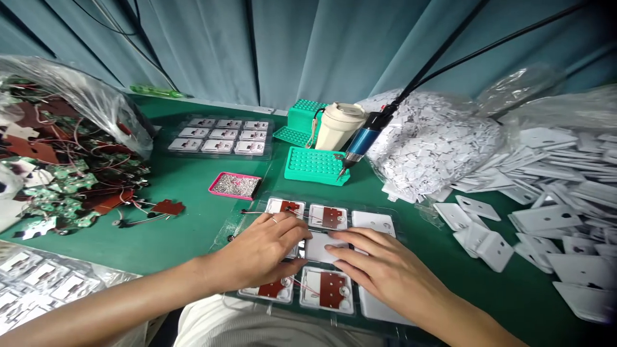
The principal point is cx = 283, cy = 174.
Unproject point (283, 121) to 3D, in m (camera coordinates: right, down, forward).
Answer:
(0.001, -0.239, 0.519)

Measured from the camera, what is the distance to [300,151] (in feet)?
1.160

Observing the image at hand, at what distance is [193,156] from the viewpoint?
0.363 meters

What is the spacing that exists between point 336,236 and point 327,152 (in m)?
0.231

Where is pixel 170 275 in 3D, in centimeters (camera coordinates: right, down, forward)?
(-12.1, 14.4, 16.3)

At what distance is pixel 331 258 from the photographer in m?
0.230

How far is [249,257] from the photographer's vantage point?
0.170 meters

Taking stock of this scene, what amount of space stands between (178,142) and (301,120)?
345 millimetres

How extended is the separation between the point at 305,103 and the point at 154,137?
0.433 m

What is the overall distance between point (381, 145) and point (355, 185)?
5.22 inches

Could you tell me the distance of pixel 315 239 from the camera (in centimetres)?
25.0

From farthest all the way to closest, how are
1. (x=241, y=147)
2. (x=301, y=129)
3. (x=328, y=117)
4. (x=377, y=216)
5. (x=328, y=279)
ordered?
(x=301, y=129)
(x=241, y=147)
(x=328, y=117)
(x=377, y=216)
(x=328, y=279)

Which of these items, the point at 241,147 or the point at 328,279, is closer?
the point at 328,279

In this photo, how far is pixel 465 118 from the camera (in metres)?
0.312

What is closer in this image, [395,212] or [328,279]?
[328,279]

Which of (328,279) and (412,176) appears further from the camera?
(412,176)

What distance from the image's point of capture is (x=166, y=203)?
287 millimetres

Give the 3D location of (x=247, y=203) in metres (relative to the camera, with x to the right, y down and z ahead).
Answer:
(-0.071, 0.078, 0.302)

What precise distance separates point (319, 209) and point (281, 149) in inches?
9.06

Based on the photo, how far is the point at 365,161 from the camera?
1.286 ft

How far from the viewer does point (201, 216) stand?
11.00 inches

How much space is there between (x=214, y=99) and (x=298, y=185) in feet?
1.907

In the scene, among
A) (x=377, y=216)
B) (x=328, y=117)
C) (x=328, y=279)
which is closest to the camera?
(x=328, y=279)
